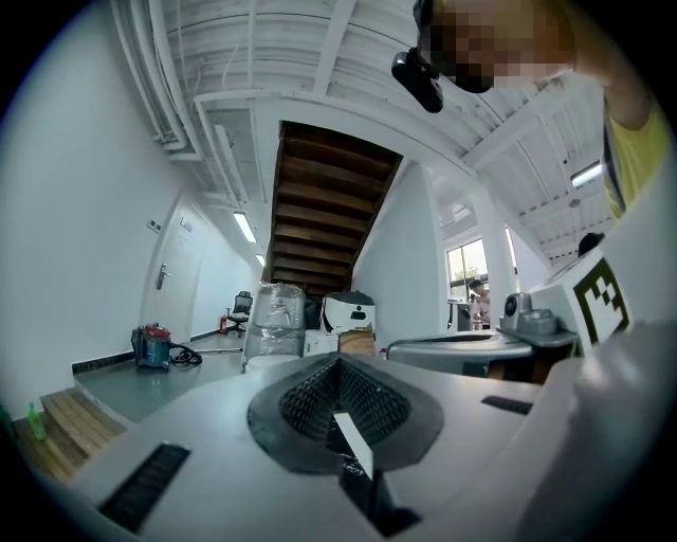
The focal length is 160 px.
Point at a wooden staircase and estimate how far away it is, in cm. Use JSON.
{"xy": [323, 200], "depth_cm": 176.7}
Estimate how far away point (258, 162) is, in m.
1.501
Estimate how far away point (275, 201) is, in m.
1.685
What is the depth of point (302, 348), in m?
1.445
